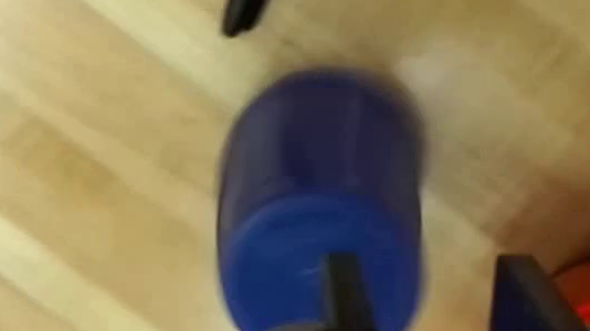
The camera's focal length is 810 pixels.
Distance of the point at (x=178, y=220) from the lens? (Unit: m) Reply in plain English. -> The camera is 0.350 m from the point at (x=178, y=220).
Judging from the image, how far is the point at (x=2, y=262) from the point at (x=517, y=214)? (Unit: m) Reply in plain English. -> That's roughly 0.229 m.
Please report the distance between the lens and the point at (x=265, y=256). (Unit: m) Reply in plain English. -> I'd say 0.239 m.
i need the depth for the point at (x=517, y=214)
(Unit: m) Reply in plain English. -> It's about 0.330 m away.
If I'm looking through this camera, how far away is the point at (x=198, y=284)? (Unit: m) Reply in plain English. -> It's 0.359 m away.
